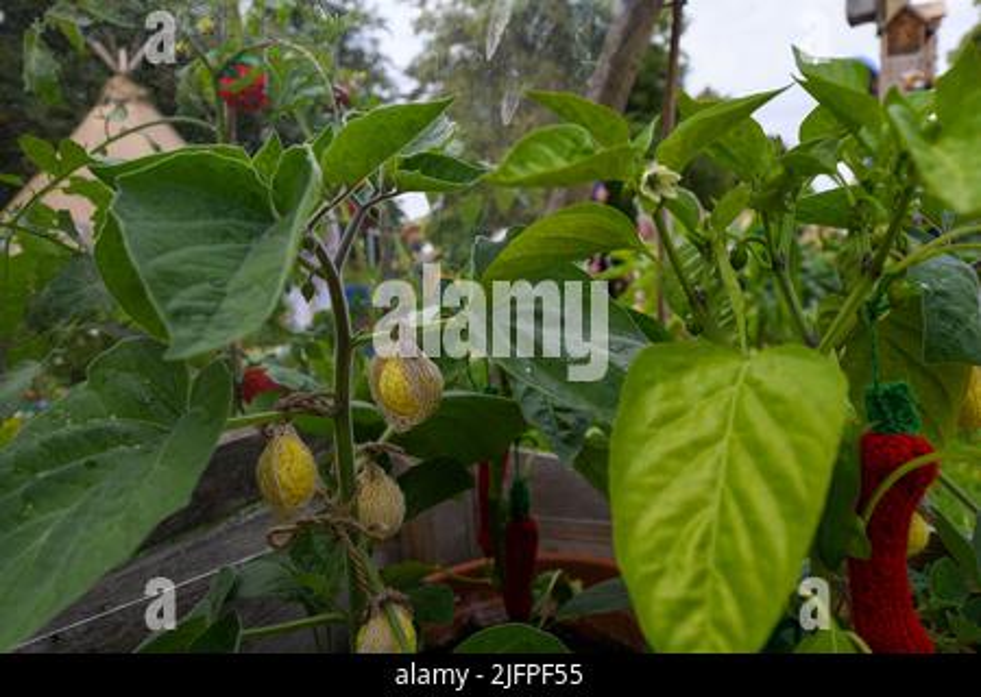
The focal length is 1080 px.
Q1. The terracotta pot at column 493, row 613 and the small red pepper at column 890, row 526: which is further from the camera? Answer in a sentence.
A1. Between the terracotta pot at column 493, row 613 and the small red pepper at column 890, row 526, the one lying at greater depth is the terracotta pot.

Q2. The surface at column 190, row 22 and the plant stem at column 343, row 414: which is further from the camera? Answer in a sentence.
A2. Between the surface at column 190, row 22 and the plant stem at column 343, row 414, the one lying at greater depth is the surface at column 190, row 22.

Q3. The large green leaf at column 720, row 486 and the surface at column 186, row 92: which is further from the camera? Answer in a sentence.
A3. Between the large green leaf at column 720, row 486 and the surface at column 186, row 92, the one lying at greater depth is the surface at column 186, row 92.

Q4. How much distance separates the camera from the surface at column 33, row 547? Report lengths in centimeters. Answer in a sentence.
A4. The camera is separated from the surface at column 33, row 547 by 45.5 cm.

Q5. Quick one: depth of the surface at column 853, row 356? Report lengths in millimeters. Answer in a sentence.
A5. From the lens, the surface at column 853, row 356 is about 605 mm away.

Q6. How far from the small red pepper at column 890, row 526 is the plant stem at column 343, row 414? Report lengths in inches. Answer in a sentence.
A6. As the crow flies, the plant stem at column 343, row 414 to the small red pepper at column 890, row 526 is 10.7 in.

